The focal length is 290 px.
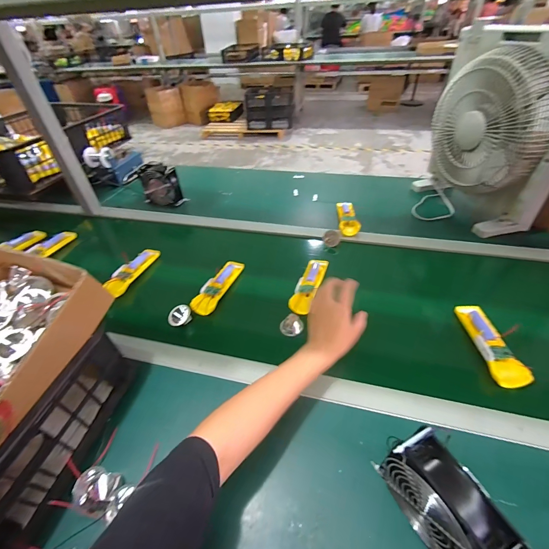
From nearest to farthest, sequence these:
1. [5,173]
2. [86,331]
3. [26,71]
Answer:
1. [86,331]
2. [26,71]
3. [5,173]

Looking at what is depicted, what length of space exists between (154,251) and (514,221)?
36.26 inches

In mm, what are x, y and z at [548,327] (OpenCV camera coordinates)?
(817, 159, 867)

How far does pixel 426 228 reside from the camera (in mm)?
902

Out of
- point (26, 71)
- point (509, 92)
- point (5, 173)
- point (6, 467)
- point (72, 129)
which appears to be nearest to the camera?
point (6, 467)

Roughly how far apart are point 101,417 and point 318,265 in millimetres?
502

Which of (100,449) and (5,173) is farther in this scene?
(5,173)

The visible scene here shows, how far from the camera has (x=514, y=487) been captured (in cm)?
41.2

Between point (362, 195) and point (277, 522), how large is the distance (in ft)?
3.051

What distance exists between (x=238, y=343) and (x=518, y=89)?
0.813m

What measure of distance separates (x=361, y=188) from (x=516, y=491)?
0.865 meters

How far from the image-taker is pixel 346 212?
0.828 metres

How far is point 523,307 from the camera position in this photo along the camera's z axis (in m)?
0.869

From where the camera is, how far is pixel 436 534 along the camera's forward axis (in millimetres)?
307

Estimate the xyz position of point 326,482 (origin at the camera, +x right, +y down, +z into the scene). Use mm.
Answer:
(69, 280, 391)

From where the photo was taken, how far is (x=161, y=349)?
20.86 inches

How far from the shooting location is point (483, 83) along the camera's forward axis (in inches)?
26.24

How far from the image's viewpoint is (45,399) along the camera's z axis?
0.351 m

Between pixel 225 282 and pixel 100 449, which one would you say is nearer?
pixel 100 449

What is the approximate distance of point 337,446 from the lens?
16.71 inches

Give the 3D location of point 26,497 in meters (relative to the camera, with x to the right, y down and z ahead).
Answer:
(-0.318, 0.286, 0.373)

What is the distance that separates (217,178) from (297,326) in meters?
0.633

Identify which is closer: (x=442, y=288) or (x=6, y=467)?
(x=6, y=467)
